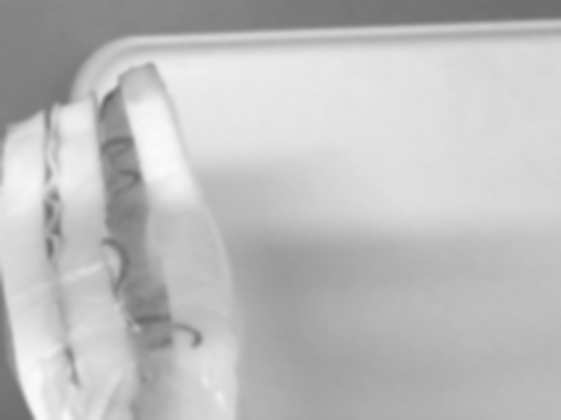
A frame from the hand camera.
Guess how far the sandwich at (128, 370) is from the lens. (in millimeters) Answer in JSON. {"answer_mm": 150}
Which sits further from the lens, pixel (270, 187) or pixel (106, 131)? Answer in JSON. {"answer": "pixel (270, 187)"}
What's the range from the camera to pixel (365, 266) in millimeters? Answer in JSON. {"answer_mm": 392}
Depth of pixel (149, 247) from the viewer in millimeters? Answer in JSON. {"answer_mm": 166}
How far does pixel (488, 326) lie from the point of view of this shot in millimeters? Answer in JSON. {"answer_mm": 402}
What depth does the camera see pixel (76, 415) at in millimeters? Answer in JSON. {"answer_mm": 150}
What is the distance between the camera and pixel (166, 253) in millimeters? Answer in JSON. {"answer_mm": 164}
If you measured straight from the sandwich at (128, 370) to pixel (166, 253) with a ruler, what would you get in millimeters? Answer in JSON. {"answer_mm": 28}
